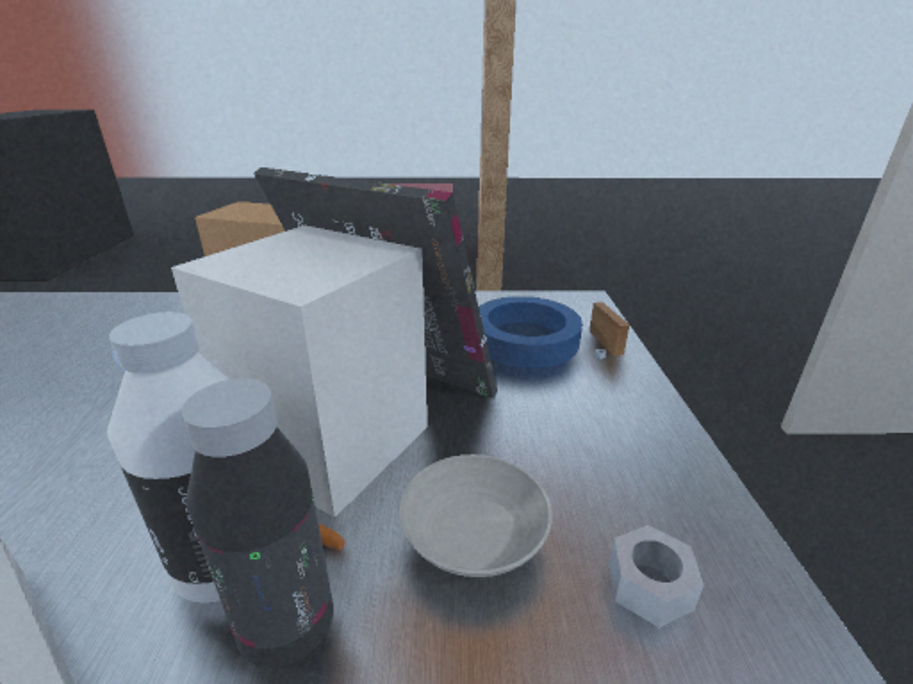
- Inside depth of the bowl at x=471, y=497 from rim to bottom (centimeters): 2.0 cm
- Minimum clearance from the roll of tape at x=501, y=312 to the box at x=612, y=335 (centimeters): 1.7 cm
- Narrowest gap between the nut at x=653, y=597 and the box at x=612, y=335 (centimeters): 21.8 cm
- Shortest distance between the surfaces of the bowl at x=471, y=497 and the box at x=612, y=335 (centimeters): 20.4 cm
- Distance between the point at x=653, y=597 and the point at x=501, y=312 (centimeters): 32.2 cm
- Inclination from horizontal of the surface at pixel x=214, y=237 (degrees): 90°
